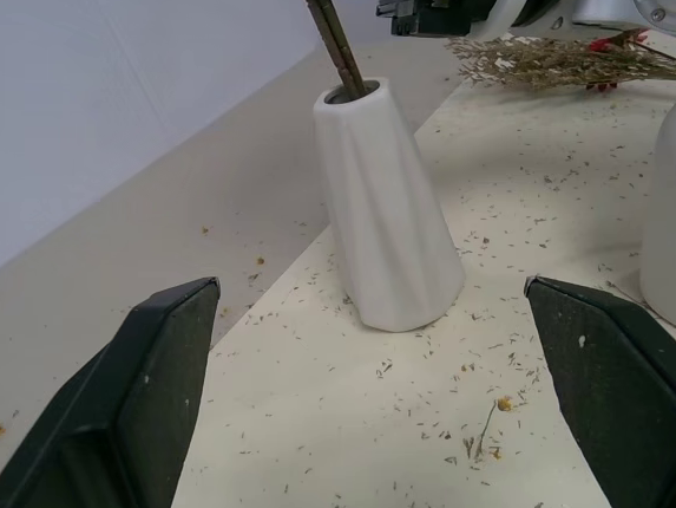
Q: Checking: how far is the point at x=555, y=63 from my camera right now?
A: 42.8 centimeters
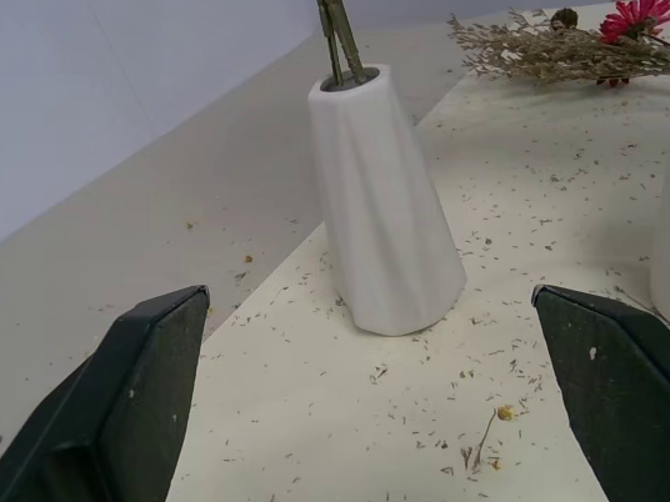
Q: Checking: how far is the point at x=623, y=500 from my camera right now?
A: 7.6 centimeters
